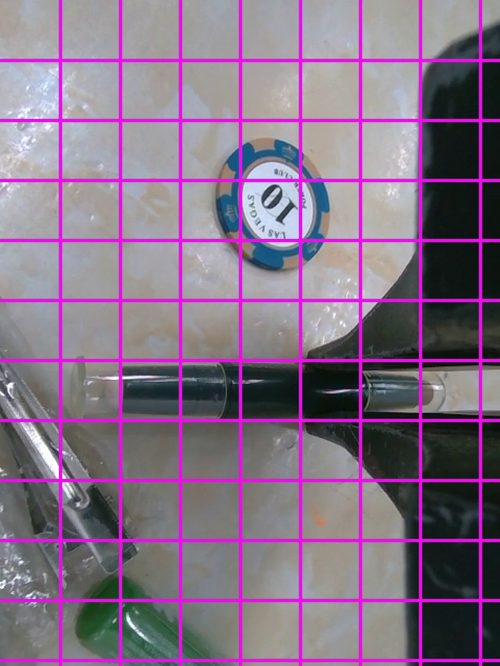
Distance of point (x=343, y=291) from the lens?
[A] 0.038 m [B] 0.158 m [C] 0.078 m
[B]
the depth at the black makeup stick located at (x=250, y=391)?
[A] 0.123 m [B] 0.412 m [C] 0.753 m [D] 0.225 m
[A]
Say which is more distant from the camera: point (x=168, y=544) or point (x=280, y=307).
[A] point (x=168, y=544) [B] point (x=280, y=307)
[B]
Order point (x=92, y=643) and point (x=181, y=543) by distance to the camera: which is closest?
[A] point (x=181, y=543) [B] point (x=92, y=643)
[B]
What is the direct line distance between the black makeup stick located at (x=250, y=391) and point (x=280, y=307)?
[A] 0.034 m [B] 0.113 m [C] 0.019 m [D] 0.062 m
[A]
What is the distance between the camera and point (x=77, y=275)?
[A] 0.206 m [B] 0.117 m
[B]
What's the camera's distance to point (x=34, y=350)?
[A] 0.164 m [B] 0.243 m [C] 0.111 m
[C]
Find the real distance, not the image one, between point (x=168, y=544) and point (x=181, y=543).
0.004 m.
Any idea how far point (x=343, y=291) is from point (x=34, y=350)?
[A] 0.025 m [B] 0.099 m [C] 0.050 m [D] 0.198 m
[B]
